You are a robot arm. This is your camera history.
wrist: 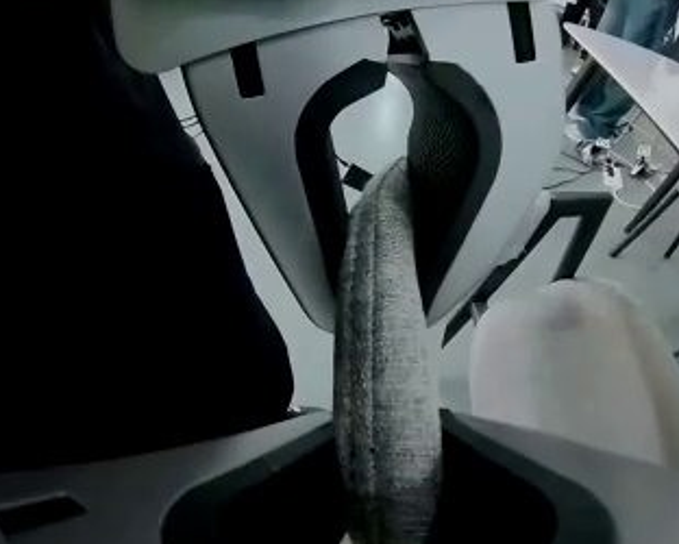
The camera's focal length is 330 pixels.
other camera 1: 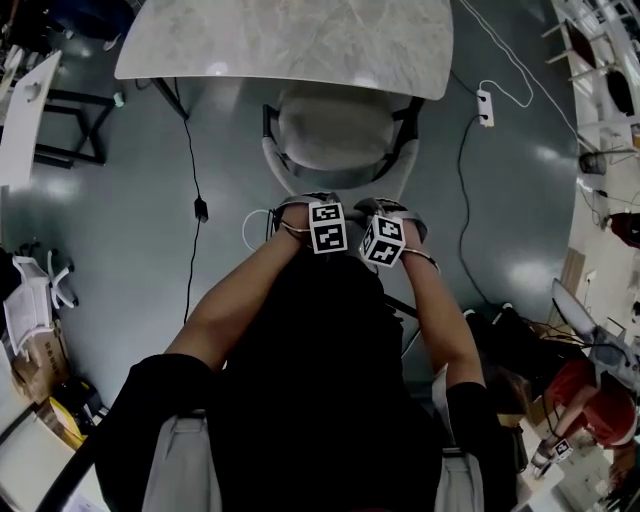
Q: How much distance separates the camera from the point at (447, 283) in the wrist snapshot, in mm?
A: Roughly 126 mm.
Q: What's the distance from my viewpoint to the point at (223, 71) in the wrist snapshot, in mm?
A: Somewhere near 108 mm.
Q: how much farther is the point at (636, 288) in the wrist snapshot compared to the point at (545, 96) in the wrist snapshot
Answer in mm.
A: It's 940 mm deeper.
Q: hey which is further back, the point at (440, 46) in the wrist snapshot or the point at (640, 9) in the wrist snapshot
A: My answer is the point at (640, 9) in the wrist snapshot.
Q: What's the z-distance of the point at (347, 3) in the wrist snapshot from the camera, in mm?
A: 98 mm, roughly.
